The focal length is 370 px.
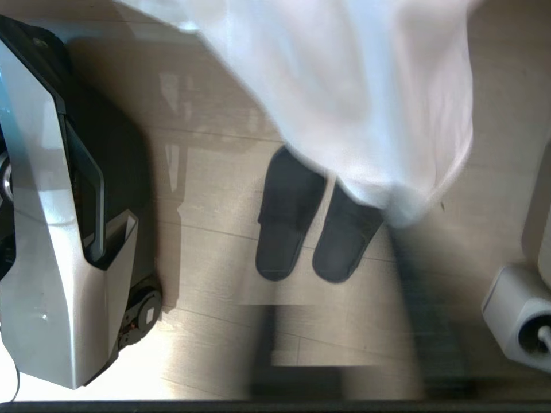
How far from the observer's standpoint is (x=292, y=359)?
0.839 m

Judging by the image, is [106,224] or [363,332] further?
[363,332]

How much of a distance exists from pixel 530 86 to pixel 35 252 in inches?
33.51

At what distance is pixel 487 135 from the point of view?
0.621 metres

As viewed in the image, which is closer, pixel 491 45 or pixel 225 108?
pixel 491 45

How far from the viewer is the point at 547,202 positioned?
1.840 feet

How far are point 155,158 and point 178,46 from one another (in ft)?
0.774

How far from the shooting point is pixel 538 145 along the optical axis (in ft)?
1.952

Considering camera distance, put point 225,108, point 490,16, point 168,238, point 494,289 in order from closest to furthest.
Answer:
point 490,16, point 494,289, point 225,108, point 168,238

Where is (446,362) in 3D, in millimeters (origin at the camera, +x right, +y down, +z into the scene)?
(348, 320, 726)

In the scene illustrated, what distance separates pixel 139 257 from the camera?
2.566ft

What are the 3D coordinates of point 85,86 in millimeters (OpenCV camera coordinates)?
(-332, -210, 680)

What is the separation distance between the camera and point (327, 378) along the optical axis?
32.28 inches

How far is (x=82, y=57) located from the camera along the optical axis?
83.1 cm

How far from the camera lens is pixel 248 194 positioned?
30.66 inches

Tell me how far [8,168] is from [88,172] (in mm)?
190

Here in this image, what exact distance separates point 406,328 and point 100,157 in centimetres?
65.1
